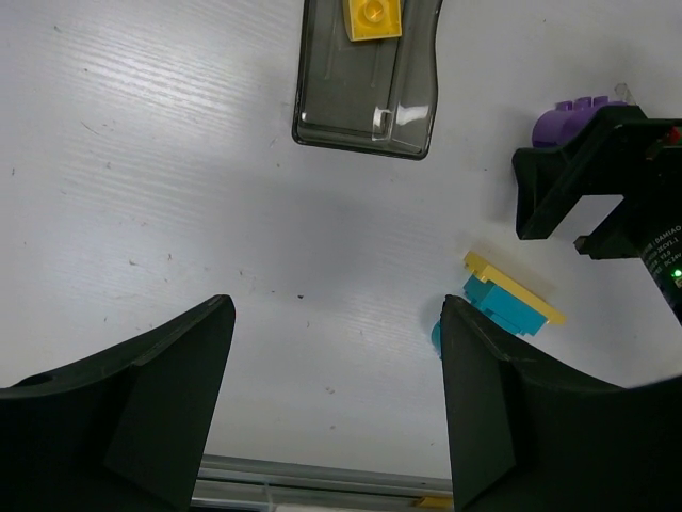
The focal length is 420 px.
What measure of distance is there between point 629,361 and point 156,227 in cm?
45.7

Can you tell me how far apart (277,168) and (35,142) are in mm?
152

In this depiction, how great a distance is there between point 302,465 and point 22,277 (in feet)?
0.902

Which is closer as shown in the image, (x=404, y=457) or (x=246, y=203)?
(x=246, y=203)

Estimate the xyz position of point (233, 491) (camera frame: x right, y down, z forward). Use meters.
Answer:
(-0.099, 0.214, 0.384)

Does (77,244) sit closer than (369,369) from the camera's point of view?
Yes

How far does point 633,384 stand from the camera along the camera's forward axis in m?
0.431

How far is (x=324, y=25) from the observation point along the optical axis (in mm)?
269

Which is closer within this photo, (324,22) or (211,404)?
(211,404)

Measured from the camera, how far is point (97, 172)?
0.274 metres

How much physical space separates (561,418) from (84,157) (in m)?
0.302

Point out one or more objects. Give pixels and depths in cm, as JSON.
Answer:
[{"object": "grey bin", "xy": [320, 118], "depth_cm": 28.8}]

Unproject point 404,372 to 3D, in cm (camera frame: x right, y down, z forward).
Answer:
(5.6, 10.0, 37.2)

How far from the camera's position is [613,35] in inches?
12.11

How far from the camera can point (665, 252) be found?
0.712ft

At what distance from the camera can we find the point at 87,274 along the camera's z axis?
294 mm

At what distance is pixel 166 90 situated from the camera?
10.48 inches

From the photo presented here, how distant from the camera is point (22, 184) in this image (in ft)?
0.879
